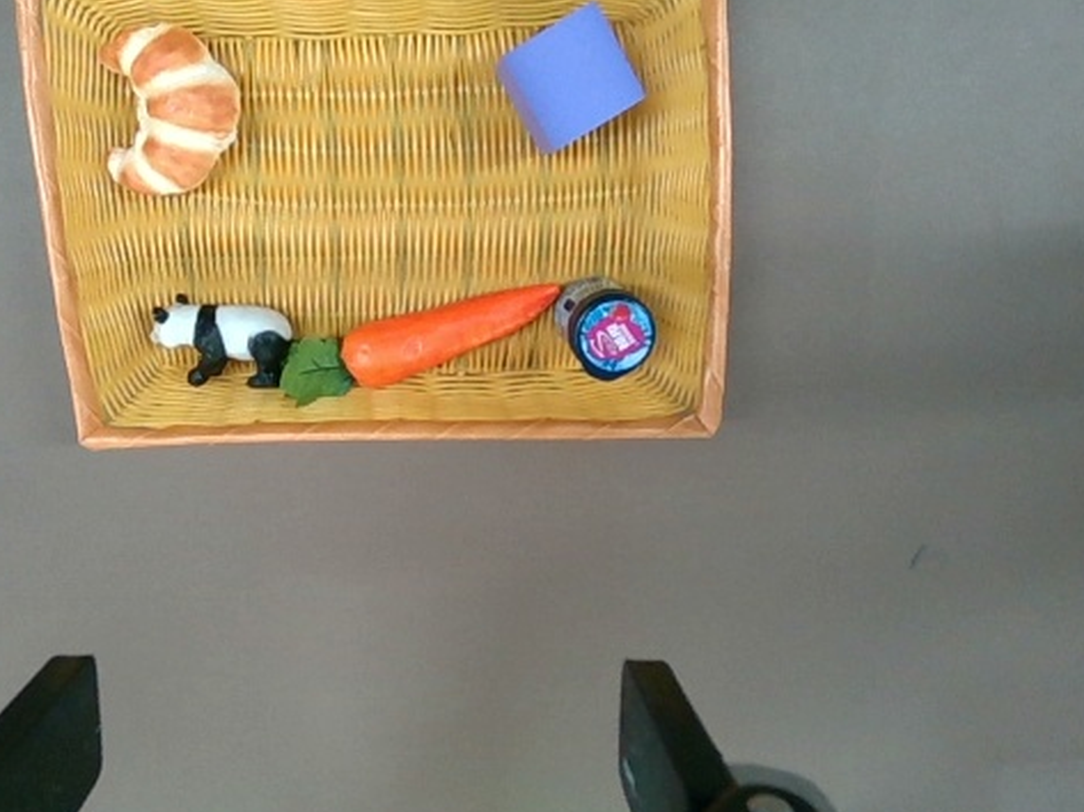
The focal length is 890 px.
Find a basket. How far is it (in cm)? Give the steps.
Location: (386, 184)
Edge pixels: (43, 202), (730, 184)
Size in the image = sqrt((730 - 43)**2 + (202 - 184)**2) = 687 px
True size ~ 39.8 cm
Distance from the camera = focal length * true size / size in the image = 890 * 39.8 / 687 = 51.6 cm
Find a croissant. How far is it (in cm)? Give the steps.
Location: (186, 90)
Edge pixels: (167, 23), (178, 192)
Size in the image = sqrt((178 - 167)**2 + (192 - 23)**2) = 169 px
True size ~ 9.7 cm
Distance from the camera = focal length * true size / size in the image = 890 * 9.7 / 169 = 51.1 cm
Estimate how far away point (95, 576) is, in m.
0.631
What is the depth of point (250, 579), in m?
0.630
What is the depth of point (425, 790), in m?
0.664
